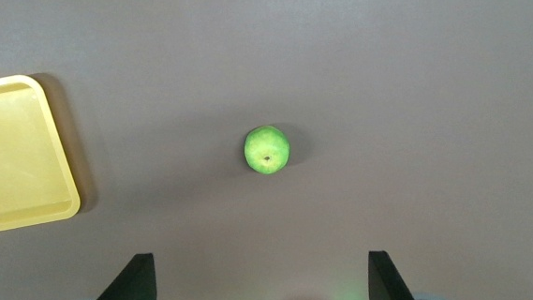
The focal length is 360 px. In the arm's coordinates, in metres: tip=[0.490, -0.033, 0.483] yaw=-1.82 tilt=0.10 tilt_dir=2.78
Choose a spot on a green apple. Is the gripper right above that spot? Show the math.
Green apple: at (266, 144)
Where the gripper would land: (280, 101)
Offset right in the image ≈ -0.022 m
Offset up in the image ≈ -0.062 m
Image right, in the arm's axes = (cos(yaw), sin(yaw)) = (cos(-1.82), sin(-1.82)) = (-0.247, -0.969)
Image up, in the arm's axes = (-sin(yaw), cos(yaw)) = (0.969, -0.247)
Move = offset right * image right + offset up * image up = -0.022 * (-0.247, -0.969) + (-0.062) * (0.969, -0.247) = (-0.055, 0.037) m
Target = tip + move = (0.490, -0.033) + (-0.055, 0.037) = (0.435, 0.004) m
Length of the move = sqrt((-0.055)^2 + 0.037^2) = 0.066 m
Lined up (within 0.02 m)? 0.066 >= 0.02, so no
